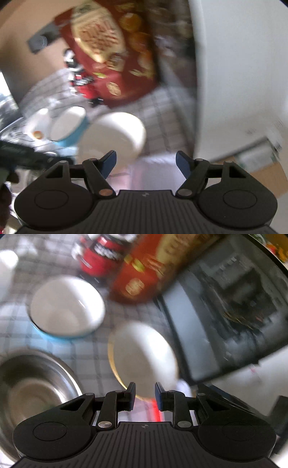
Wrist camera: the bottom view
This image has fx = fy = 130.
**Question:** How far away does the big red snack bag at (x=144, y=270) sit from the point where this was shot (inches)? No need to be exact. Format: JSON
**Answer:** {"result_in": 10}

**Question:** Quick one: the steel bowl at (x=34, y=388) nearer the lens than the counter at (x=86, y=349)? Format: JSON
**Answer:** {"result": true}

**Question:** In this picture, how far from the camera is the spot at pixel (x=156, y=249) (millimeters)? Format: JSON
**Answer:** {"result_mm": 211}

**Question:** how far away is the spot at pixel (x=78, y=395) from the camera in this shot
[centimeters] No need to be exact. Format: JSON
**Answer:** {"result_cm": 16}

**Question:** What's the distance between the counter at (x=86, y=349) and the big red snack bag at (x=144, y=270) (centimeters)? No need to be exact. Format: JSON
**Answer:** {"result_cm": 21}

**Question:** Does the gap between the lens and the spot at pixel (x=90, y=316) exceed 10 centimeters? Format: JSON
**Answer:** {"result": true}

